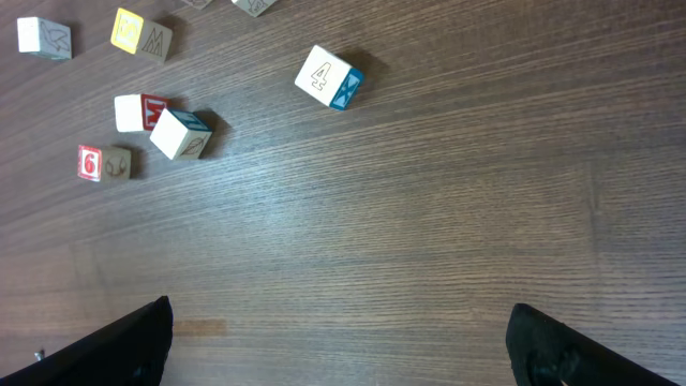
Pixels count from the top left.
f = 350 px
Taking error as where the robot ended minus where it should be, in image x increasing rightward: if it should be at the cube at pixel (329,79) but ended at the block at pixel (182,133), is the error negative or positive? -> negative
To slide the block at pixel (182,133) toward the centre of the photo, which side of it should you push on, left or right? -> left
